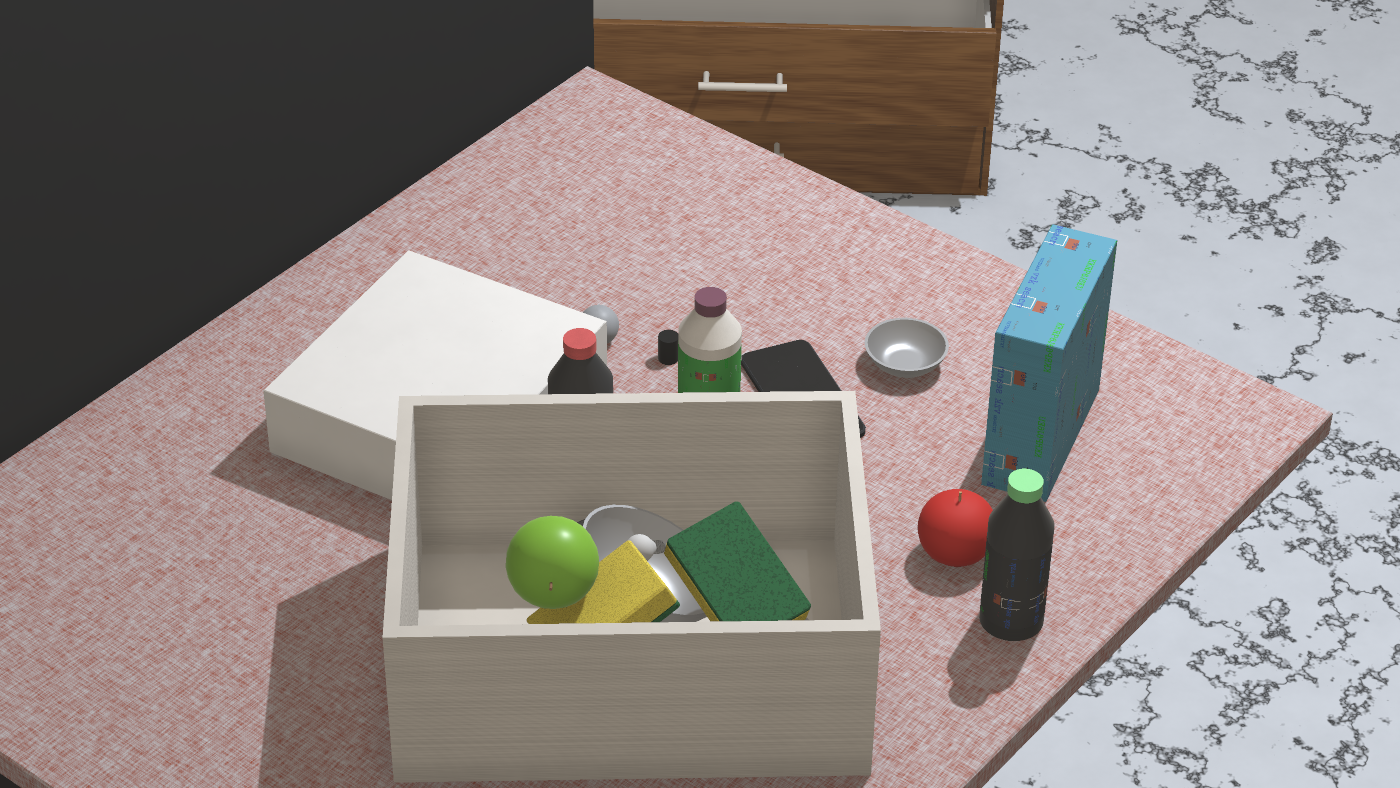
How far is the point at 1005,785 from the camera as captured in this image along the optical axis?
3.529 m

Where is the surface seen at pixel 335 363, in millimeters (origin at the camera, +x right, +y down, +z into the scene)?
(-340, -28, 2885)

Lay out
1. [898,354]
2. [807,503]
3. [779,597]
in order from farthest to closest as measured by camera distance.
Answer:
1. [898,354]
2. [807,503]
3. [779,597]

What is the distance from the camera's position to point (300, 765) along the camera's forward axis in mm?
2600

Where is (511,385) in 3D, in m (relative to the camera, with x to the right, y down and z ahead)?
(-0.175, -0.008, 2.863)

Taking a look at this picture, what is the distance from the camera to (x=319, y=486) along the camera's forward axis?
112.94 inches

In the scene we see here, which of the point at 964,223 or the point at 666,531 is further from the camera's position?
the point at 964,223

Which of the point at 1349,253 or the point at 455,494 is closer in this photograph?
the point at 455,494

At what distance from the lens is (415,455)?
272.0 centimetres

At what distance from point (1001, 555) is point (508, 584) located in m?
0.444

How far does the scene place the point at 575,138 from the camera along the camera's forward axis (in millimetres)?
3298

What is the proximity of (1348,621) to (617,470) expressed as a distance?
1324mm

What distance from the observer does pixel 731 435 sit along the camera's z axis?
273.0 cm

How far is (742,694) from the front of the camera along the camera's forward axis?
2531 mm

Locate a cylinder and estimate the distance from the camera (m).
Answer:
(668, 347), 2.995 m

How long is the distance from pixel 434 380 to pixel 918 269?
1.797 ft

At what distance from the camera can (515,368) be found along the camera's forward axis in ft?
9.456

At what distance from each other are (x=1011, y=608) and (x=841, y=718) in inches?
8.92
